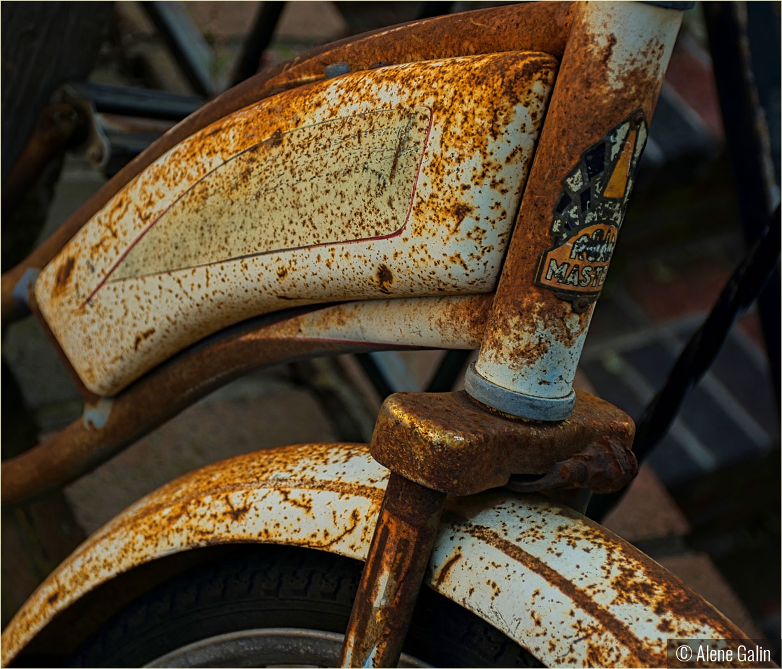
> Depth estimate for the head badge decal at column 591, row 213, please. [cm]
~44.2 centimetres
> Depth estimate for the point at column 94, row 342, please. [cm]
~62.9 centimetres
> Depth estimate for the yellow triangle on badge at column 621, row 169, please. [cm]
~44.0 centimetres
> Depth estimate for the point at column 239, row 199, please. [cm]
~54.2 centimetres
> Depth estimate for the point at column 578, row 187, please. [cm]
~43.8 centimetres
